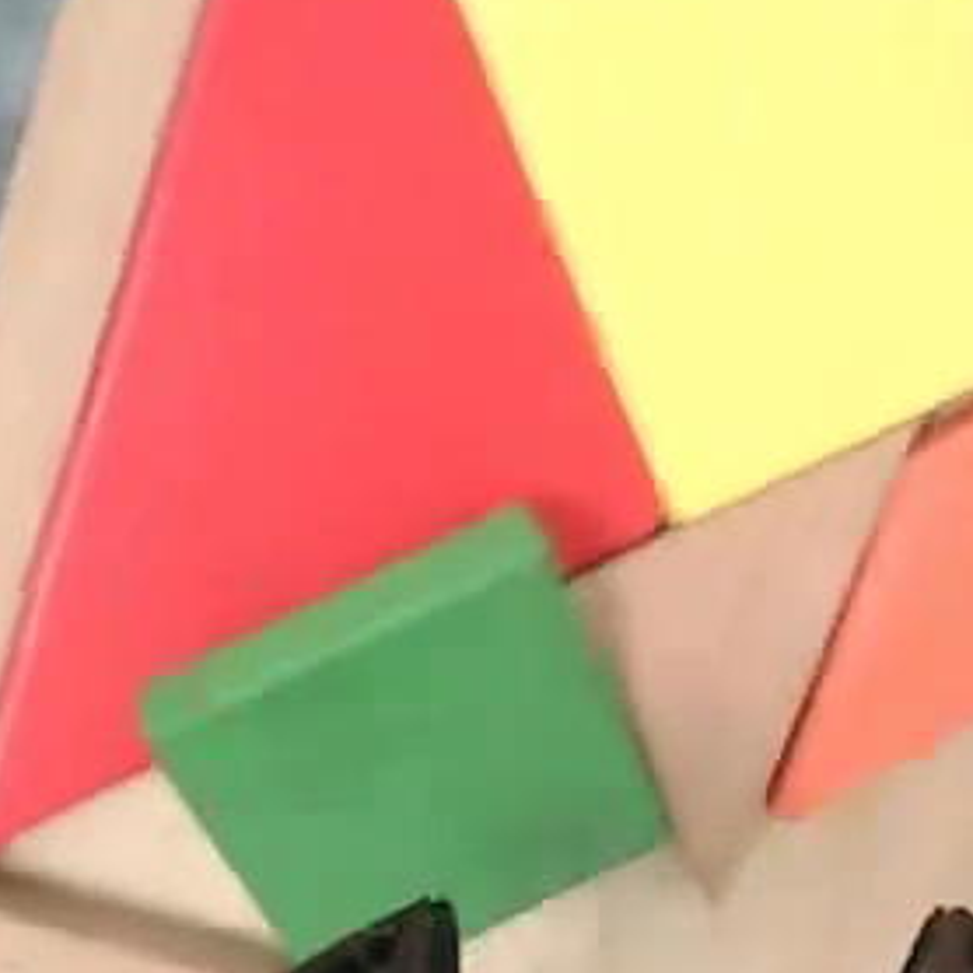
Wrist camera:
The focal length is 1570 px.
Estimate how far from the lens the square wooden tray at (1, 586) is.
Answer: 13.4cm
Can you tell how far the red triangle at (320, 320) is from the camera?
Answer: 12.8cm
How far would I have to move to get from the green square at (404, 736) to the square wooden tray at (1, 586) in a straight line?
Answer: 3.7cm
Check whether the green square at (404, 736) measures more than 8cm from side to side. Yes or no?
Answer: No
